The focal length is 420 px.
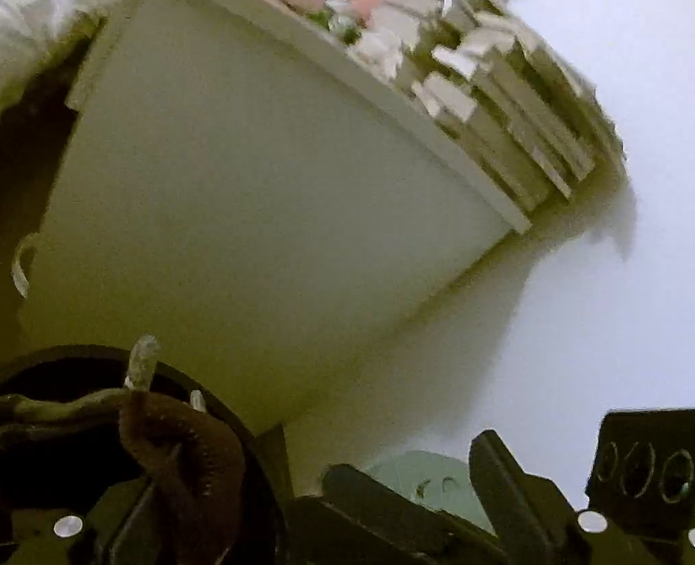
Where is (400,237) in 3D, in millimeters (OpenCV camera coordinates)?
(71, -60, 555)

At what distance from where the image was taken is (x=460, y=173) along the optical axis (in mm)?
489

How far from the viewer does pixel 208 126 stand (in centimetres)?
38.2

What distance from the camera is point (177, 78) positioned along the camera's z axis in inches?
13.27

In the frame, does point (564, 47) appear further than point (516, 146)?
Yes

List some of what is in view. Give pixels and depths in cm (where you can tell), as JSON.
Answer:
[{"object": "black bin", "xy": [50, 476]}, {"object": "brown banana peel", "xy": [177, 462]}, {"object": "white cabinet", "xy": [238, 203], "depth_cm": 45.8}]

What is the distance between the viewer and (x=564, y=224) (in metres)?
0.566

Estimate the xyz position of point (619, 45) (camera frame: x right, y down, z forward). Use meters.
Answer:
(0.496, -0.450, 0.555)

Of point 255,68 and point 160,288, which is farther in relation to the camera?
point 160,288

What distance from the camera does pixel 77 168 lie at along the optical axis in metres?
0.367

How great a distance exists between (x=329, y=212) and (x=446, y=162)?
152 mm

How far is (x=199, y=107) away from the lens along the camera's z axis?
1.196ft

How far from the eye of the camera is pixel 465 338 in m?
0.633

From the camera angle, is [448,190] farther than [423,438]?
No

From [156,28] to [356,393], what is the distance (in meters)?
0.675

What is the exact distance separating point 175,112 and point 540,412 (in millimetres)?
558

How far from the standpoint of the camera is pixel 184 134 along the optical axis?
381 millimetres

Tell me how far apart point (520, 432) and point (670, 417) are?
433mm
